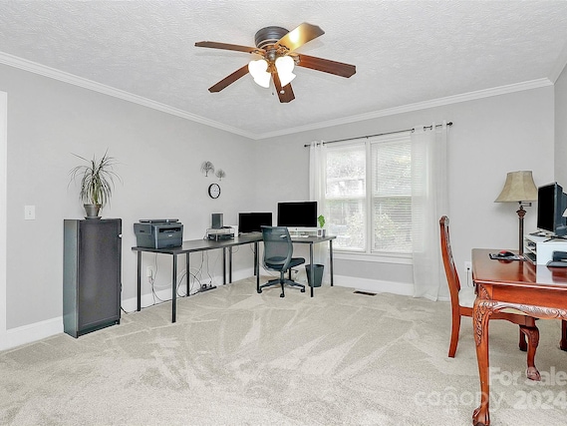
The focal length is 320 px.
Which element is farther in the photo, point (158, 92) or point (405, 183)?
point (405, 183)

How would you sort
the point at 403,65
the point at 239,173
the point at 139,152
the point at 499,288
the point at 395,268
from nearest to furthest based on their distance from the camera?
the point at 499,288
the point at 403,65
the point at 139,152
the point at 395,268
the point at 239,173

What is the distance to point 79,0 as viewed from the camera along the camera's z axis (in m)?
1.97

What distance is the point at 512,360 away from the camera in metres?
2.39

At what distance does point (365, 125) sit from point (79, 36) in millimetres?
3482

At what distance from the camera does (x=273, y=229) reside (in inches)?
164

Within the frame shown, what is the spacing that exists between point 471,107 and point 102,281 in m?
4.43

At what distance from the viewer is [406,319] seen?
3.28m

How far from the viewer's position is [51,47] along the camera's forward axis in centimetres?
250

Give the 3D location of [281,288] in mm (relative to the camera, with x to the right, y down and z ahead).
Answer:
(-32, 1045, 4448)

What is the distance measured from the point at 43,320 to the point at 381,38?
373 centimetres

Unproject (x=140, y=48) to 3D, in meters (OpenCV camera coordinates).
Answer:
(-1.16, -1.33, 2.56)

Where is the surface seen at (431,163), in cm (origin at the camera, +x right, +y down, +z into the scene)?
(181, -61, 400)

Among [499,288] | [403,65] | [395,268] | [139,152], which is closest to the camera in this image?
[499,288]

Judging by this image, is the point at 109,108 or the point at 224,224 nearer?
the point at 109,108

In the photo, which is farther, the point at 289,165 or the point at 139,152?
the point at 289,165

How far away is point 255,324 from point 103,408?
5.06ft

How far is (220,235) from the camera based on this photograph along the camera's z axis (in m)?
4.38

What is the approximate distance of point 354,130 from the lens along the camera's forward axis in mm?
4669

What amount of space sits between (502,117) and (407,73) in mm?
1370

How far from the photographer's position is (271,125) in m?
5.00

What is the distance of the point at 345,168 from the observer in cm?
479

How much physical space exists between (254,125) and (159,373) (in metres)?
3.75
